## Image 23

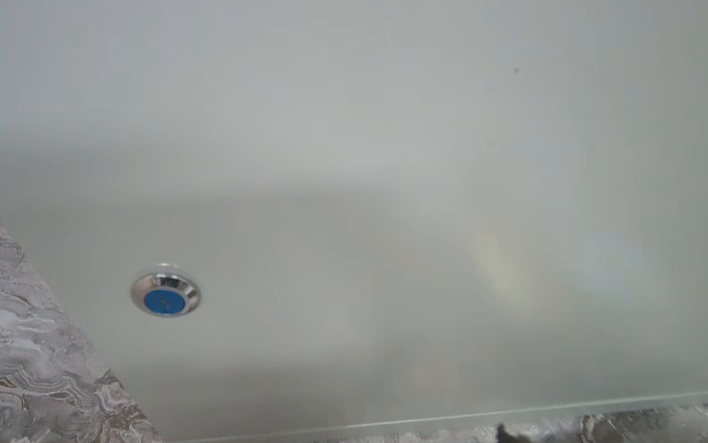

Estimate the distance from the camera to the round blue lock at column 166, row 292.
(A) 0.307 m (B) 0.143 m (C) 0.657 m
B
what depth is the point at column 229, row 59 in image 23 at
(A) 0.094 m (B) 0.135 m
A
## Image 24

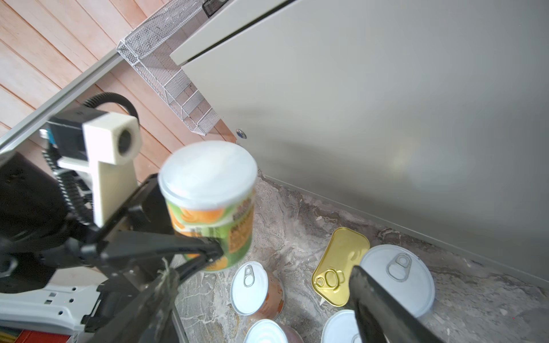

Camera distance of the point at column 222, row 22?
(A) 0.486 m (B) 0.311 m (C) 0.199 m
C
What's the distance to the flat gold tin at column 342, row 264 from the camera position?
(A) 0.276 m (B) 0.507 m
A
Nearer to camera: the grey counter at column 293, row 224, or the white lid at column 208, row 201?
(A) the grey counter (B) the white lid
B
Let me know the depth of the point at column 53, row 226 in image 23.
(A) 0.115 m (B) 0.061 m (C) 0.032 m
A
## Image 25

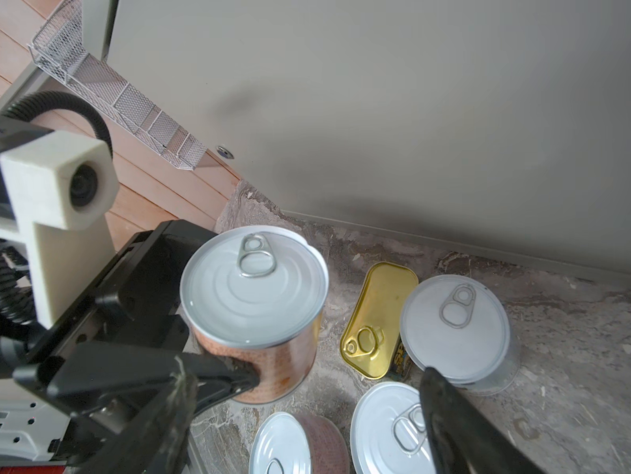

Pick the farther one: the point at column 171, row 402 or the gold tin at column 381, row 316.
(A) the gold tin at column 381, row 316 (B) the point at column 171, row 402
A
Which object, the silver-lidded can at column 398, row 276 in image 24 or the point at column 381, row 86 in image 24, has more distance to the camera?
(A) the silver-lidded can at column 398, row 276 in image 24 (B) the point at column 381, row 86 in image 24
A
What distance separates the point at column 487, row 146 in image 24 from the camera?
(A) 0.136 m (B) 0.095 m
A
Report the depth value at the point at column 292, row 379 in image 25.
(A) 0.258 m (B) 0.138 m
B
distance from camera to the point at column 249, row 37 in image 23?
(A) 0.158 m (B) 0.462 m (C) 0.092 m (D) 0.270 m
C
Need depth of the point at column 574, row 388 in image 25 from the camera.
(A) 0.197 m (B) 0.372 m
A
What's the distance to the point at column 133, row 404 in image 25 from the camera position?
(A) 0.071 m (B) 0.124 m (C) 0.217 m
B
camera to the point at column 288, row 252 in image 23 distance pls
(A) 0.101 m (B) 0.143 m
B
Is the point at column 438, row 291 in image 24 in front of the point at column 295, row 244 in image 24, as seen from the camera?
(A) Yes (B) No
A
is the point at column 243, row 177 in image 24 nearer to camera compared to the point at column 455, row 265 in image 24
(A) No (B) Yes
B
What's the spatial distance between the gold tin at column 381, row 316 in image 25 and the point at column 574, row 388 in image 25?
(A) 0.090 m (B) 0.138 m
B
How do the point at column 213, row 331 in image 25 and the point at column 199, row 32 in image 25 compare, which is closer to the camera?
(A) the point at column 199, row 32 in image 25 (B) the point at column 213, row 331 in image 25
B
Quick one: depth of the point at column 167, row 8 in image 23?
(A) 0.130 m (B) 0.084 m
B
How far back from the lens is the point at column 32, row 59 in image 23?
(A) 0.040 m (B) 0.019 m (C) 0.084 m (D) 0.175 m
C
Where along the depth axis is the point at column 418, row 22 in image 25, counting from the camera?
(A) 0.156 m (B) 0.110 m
B
